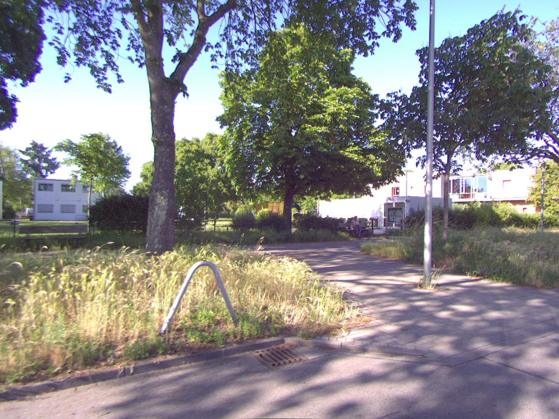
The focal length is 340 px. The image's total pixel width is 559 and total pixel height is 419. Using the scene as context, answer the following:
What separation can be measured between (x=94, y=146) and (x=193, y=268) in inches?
599

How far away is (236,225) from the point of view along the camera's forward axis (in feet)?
57.4

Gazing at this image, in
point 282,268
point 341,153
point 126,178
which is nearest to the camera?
point 282,268

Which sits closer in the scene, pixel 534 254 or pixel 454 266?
pixel 454 266

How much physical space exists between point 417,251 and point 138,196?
1122 centimetres

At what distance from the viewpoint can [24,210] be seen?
262 feet

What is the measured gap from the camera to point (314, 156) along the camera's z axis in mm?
16350

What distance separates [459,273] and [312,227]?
11136mm

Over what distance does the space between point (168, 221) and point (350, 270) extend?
4.30 meters

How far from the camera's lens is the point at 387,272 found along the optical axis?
809 cm

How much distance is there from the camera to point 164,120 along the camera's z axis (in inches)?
252

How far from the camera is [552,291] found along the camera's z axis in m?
6.83

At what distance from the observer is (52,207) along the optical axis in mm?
55122

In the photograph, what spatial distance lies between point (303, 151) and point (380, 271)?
10161mm

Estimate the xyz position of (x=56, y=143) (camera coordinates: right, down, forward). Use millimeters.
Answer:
(-11090, -3144, 17190)

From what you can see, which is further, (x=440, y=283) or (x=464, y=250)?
(x=464, y=250)

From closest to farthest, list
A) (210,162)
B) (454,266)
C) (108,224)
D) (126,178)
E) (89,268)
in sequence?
(89,268)
(454,266)
(108,224)
(210,162)
(126,178)

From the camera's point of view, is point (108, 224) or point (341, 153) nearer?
point (108, 224)

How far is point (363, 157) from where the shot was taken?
17.6 metres

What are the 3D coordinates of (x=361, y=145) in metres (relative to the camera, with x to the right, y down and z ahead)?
(4.61, -3.48, 19.31)

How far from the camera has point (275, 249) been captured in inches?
483

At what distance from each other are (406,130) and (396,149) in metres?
2.96

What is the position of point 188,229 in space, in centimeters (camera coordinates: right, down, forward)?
(-389, 82, 1479)
